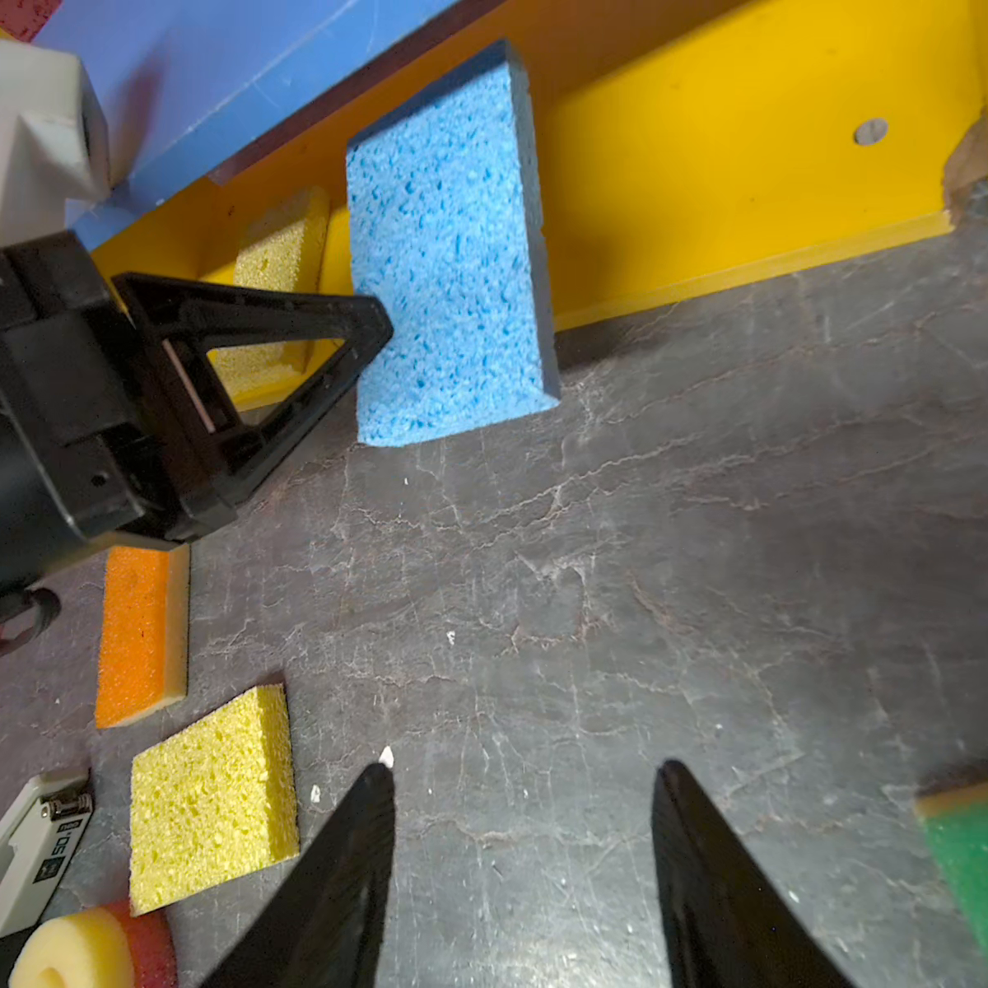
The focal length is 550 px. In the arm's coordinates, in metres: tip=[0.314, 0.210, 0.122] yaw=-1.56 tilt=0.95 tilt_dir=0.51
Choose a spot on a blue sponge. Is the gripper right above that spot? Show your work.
Blue sponge: at (445, 187)
Going straight down, the gripper lands at: (704, 748)
Gap right in the image ≈ -0.041 m
Gap up in the image ≈ 0.163 m
Image right, in the arm's axes = (cos(yaw), sin(yaw)) = (cos(-1.56), sin(-1.56)) = (0.011, -1.000)
Image up, in the arm's axes = (-sin(yaw), cos(yaw)) = (1.000, 0.011)
Move = gap right · image right + gap up · image up = -0.041 · (0.011, -1.000) + 0.163 · (1.000, 0.011) = (0.163, 0.043) m
Goal = tip + move = (0.314, 0.210) + (0.163, 0.043) = (0.477, 0.253) m
Distance to move = √(0.163² + 0.043²) = 0.169 m
Lined up (within 0.02 m)? 0.169 ≥ 0.02, so no
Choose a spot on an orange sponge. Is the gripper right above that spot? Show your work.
Orange sponge: at (142, 673)
Going straight down, the gripper lands at: (704, 748)
Gap right in the image ≈ -0.327 m
Gap up in the image ≈ 0.023 m
Image right, in the arm's axes = (cos(yaw), sin(yaw)) = (cos(-1.56), sin(-1.56)) = (0.011, -1.000)
Image up, in the arm's axes = (-sin(yaw), cos(yaw)) = (1.000, 0.011)
Move = gap right · image right + gap up · image up = -0.327 · (0.011, -1.000) + 0.023 · (1.000, 0.011) = (0.019, 0.327) m
Goal = tip + move = (0.314, 0.210) + (0.019, 0.327) = (0.333, 0.537) m
Distance to move = √(0.019² + 0.327²) = 0.328 m
Lined up (within 0.02 m)? 0.328 ≥ 0.02, so no
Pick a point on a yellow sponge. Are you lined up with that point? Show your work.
Yellow sponge: at (214, 808)
Going straight down, the gripper lands at: (704, 748)
Gap right in the image ≈ -0.241 m
Gap up in the image ≈ -0.037 m
Image right, in the arm's axes = (cos(yaw), sin(yaw)) = (cos(-1.56), sin(-1.56)) = (0.011, -1.000)
Image up, in the arm's axes = (-sin(yaw), cos(yaw)) = (1.000, 0.011)
Move = gap right · image right + gap up · image up = -0.241 · (0.011, -1.000) + (-0.037) · (1.000, 0.011) = (-0.040, 0.241) m
Goal = tip + move = (0.314, 0.210) + (-0.040, 0.241) = (0.274, 0.451) m
Distance to move = √((-0.040)² + 0.241²) = 0.244 m
Lined up (within 0.02 m)? 0.244 ≥ 0.02, so no
